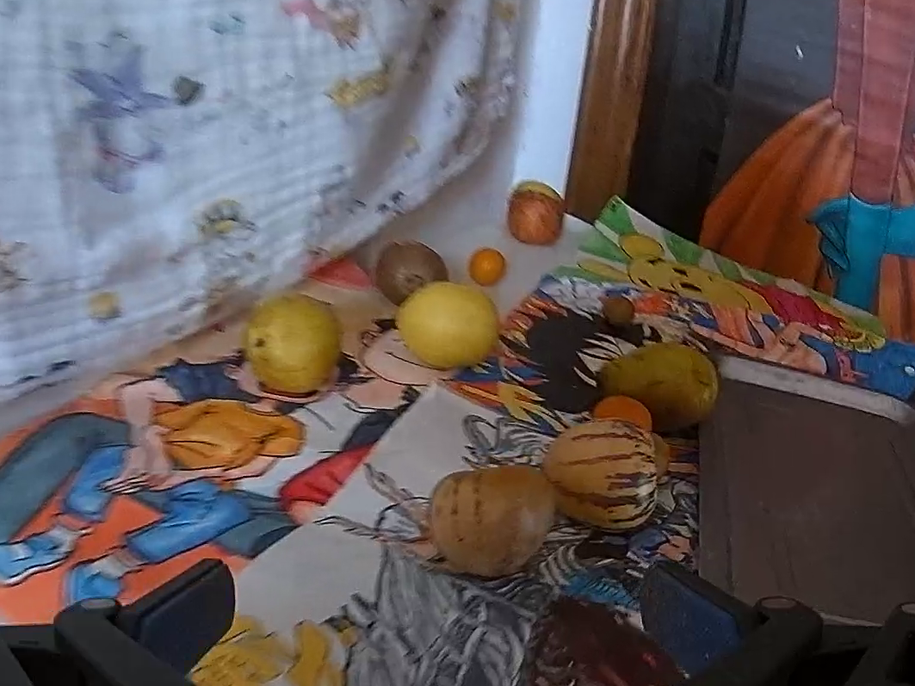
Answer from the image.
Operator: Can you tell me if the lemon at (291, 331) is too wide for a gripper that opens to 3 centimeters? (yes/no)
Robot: Yes
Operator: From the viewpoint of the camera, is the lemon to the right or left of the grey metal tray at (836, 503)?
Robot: left
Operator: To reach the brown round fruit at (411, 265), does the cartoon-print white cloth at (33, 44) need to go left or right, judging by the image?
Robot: right
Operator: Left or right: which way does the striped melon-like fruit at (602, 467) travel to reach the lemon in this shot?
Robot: left
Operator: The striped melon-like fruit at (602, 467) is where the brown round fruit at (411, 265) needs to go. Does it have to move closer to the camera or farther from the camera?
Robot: closer
